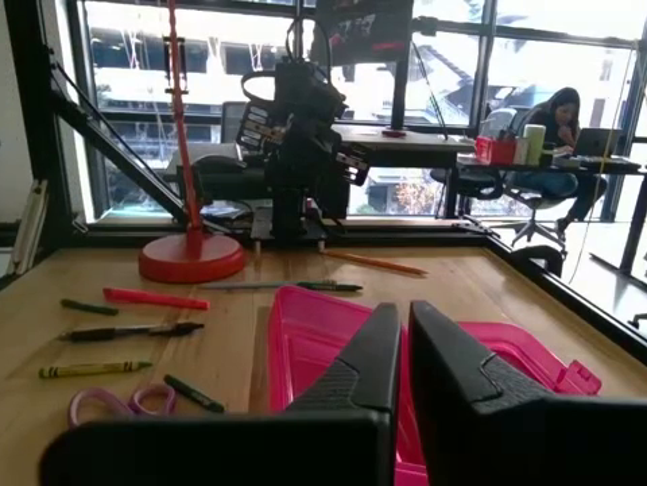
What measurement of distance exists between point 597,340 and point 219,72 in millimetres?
3218

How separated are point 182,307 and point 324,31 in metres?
0.995

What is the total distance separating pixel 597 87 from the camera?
10.906 feet

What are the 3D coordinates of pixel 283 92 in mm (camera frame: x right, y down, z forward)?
(-53, -207, 608)

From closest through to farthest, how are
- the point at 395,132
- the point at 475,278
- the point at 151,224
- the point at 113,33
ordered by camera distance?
the point at 475,278 < the point at 151,224 < the point at 395,132 < the point at 113,33

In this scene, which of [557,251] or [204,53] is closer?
[557,251]

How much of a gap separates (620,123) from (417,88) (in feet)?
5.660

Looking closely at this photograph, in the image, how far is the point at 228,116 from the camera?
3.079 metres

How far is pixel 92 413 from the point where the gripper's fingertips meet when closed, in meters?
0.342

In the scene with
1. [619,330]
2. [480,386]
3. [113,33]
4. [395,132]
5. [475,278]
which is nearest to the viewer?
[480,386]

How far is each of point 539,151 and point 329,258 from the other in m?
2.070

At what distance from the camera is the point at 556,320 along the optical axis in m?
0.524

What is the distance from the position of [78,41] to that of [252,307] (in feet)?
11.152

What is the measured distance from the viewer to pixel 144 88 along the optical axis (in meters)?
3.274

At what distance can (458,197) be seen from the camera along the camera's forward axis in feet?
9.242

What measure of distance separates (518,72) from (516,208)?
1143 millimetres

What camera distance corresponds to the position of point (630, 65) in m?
3.254

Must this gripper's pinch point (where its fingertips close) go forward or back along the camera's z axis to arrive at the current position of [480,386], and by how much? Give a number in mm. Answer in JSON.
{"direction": "back", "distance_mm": 46}

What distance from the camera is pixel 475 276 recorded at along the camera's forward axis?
0.656 meters

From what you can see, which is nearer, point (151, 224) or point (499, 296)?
point (499, 296)

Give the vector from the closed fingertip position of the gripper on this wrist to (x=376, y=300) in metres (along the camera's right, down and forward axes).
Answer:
(0.051, 0.055, 0.458)

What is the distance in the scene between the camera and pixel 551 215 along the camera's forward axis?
2.854 m

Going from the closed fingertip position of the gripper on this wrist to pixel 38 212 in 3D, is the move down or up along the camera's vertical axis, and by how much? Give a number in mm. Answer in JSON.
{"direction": "up", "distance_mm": 63}

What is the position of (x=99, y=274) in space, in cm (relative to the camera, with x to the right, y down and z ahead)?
(-30.5, 4.3, 62.0)

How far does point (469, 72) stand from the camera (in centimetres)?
330.2

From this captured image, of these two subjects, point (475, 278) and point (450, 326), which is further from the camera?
point (475, 278)

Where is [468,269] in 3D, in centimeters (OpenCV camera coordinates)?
(23.2, 4.2, 68.0)
